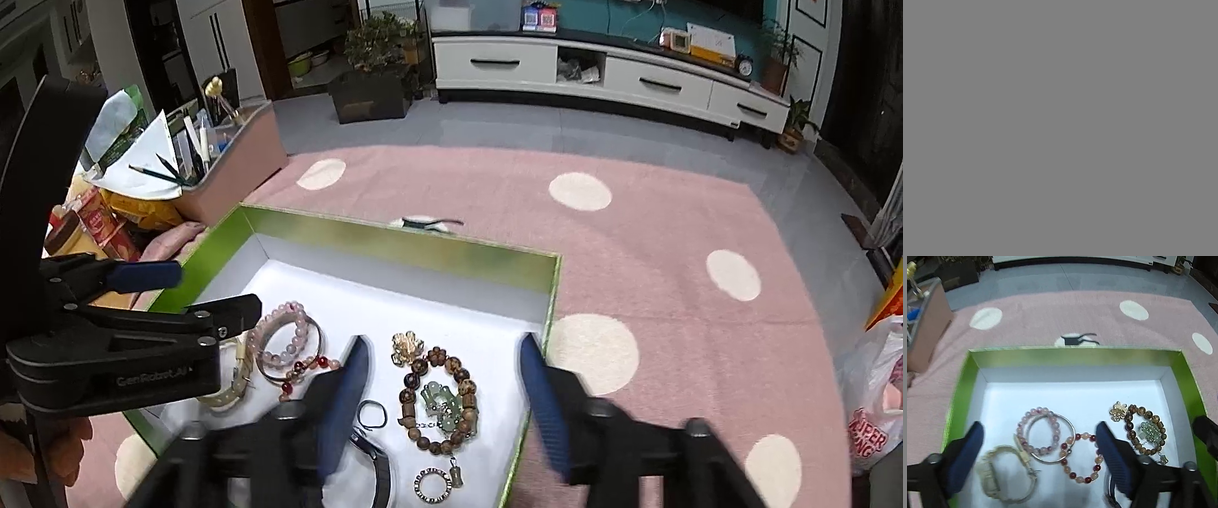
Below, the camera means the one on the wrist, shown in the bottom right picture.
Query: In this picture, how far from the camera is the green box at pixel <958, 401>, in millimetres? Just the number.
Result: 156
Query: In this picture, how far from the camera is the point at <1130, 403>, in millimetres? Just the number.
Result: 236
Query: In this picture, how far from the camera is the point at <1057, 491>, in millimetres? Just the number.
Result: 173
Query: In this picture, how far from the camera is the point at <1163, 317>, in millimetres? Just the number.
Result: 357
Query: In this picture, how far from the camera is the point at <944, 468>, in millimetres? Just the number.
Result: 61
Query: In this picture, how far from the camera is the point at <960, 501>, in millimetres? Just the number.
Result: 130
